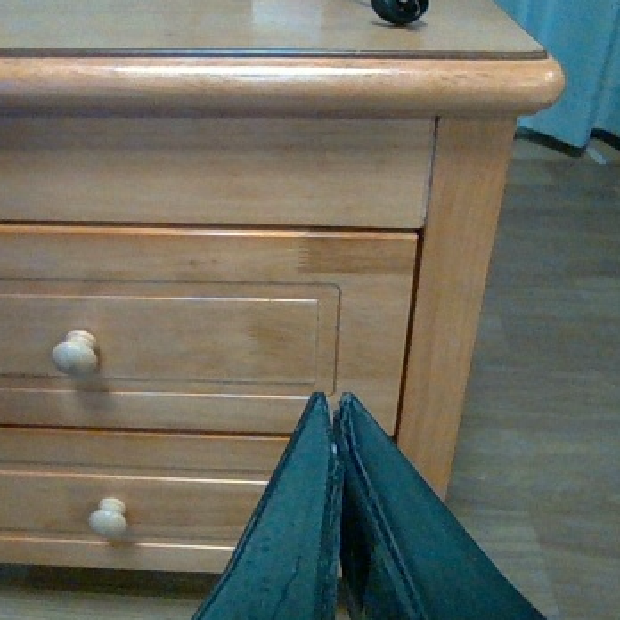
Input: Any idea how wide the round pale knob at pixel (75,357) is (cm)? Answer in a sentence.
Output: The real-world width of the round pale knob at pixel (75,357) is close to 2.4 cm.
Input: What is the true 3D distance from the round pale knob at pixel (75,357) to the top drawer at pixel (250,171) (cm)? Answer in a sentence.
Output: The distance of the round pale knob at pixel (75,357) from the top drawer at pixel (250,171) is about 14.3 cm.
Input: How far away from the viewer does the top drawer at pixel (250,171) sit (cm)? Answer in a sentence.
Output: The depth of the top drawer at pixel (250,171) is 35.0 cm.
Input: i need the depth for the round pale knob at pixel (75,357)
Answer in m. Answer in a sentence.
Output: The estimated depth of the round pale knob at pixel (75,357) from the camera is 0.390 m.
